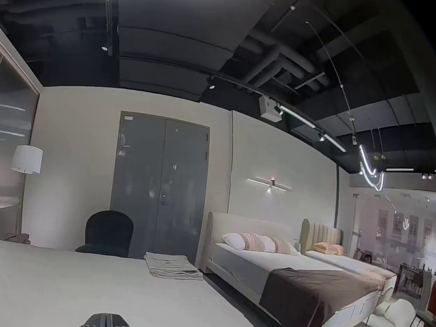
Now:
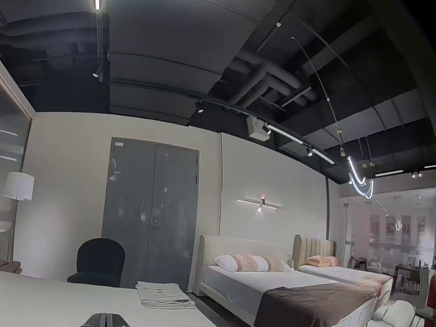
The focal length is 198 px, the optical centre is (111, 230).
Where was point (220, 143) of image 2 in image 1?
[231, 121]
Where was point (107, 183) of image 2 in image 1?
[116, 157]
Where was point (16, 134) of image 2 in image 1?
[23, 109]
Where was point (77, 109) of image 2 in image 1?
[85, 83]
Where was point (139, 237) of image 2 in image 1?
[147, 211]
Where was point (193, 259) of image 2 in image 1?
[201, 235]
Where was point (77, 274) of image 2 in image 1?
[85, 245]
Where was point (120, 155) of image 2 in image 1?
[129, 129]
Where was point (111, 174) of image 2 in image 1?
[119, 149]
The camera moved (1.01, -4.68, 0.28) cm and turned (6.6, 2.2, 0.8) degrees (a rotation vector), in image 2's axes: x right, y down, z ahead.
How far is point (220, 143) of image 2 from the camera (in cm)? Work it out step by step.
In image 1: (231, 121)
Lens distortion: too large to triangulate
Depth: about 289.0 cm
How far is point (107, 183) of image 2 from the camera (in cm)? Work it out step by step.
In image 1: (116, 157)
Lens distortion: small
With the camera's turn undone = (116, 157) rotated by (-6.6, -2.2, -0.8) degrees = (108, 182)
Disparity in x = 108 - 107 = 1 px, too small to triangulate
Depth: about 286.4 cm
